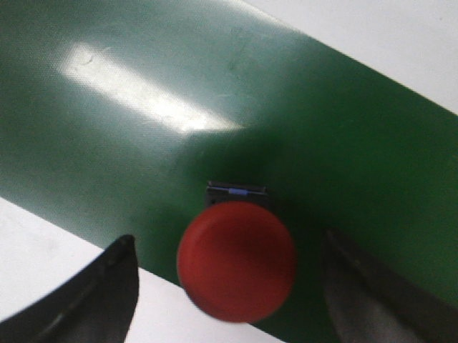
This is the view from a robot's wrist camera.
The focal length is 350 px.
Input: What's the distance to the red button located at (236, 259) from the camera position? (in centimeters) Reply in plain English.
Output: The red button located at (236, 259) appears at a camera distance of 11.5 cm.
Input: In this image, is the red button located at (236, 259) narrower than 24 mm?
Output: no
